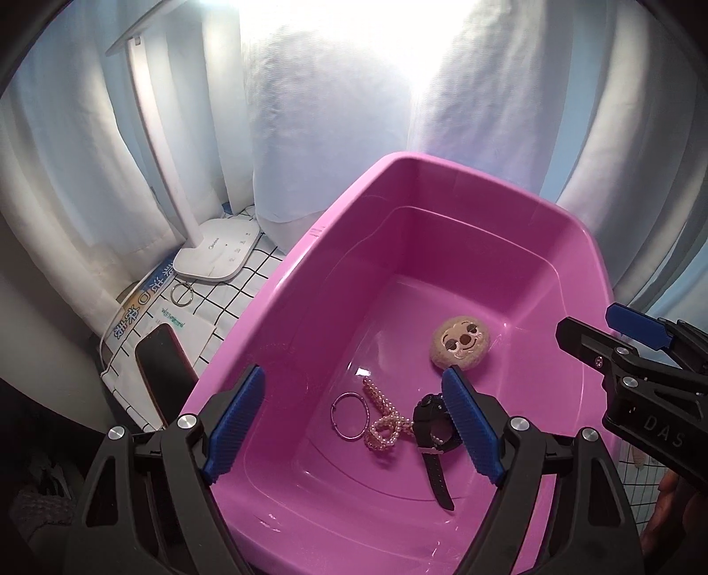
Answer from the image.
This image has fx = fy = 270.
Give a pixel on the black phone, and its distance along the optical axis in cm. If something is missing from the image, reply "skip". -> <164, 376>, 29 centimetres
Distance from camera: which is greater, the pink plastic tub at <283, 283> or the surface at <514, 273>? Reply in plain English. If something is missing from the image, reply "skip". -> It's the surface at <514, 273>.
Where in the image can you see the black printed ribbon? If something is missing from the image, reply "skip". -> skip
Where in the image can you see a white desk lamp? If something is missing from the image, reply "skip". -> <217, 254>
depth from camera for the black watch
Reply in plain English. If something is missing from the image, reply "skip". -> Its depth is about 24 centimetres.
